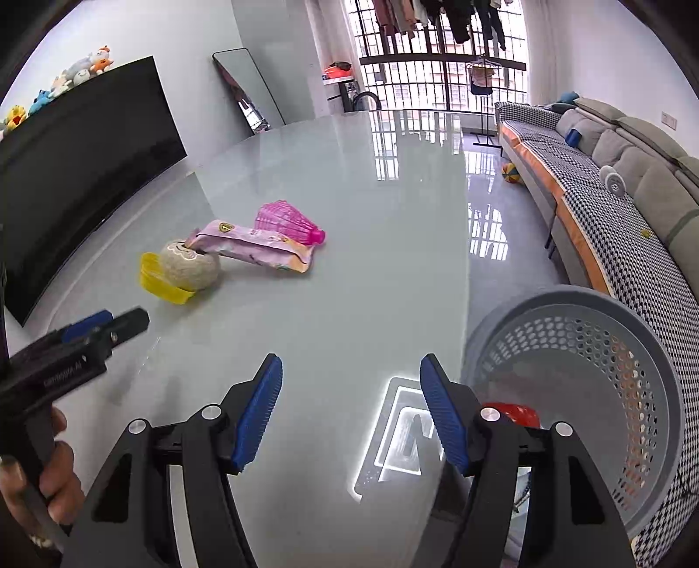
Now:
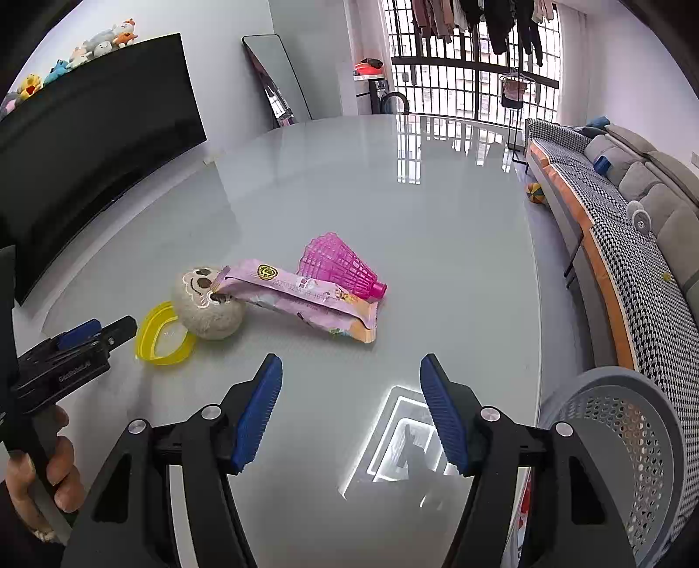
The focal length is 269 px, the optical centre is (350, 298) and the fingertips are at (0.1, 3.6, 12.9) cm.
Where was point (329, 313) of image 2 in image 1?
[273, 252]
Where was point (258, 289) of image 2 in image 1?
[220, 240]
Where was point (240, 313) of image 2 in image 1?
[215, 263]
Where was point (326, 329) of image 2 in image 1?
[271, 265]
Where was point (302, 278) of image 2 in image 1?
[253, 229]
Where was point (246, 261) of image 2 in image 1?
[212, 222]
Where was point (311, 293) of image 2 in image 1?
[258, 238]
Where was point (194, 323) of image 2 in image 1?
[187, 272]
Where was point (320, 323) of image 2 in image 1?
[266, 260]
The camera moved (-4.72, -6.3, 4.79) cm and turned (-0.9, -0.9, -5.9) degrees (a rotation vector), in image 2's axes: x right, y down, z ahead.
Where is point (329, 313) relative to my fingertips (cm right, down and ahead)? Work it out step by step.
In image 1: (273, 252)
Lens distortion: small
Corrected for the turn = (273, 252) rotated by (0.9, 0.9, 5.9) degrees = (283, 240)
Parallax in y = 240 - 313 = -73 px
Pixels from centre = 240 - 298 = -58 px
Depth = (focal length * move down - pixels from centre * move ahead) / parallax = (269 * (-6.3) - (-58) * 4.79) / (-73) = (-1694.7 - (-277.82)) / (-73) = -1416.88 / (-73) = 19.4 cm
Right of the camera = (x - centre x) * depth / focal length = (329 - 350) * 19.4 / 269 = -1.5 cm
Down from the camera = (y - centre y) * depth / focal length = (313 - 298) * 19.4 / 269 = 1.1 cm
From the fingertips = (right, down, depth) - fingertips = (-1.5, 1.1, 19.4) - (0.1, 3.6, 12.9) = (-1.6, -2.5, 6.5) cm
Between the fingers? no
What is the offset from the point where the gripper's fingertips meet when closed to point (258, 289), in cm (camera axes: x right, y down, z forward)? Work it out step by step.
In image 1: (220, 240)
Lens distortion: too large to triangulate
Estimated depth: about 18.2 cm
Right of the camera: about -6.4 cm
Down from the camera: about -0.7 cm
From the fingertips = (right, down, depth) - fingertips = (-6.4, -0.7, 18.2) - (0.1, 3.6, 12.9) = (-6.5, -4.3, 5.3) cm
Between the fingers? no
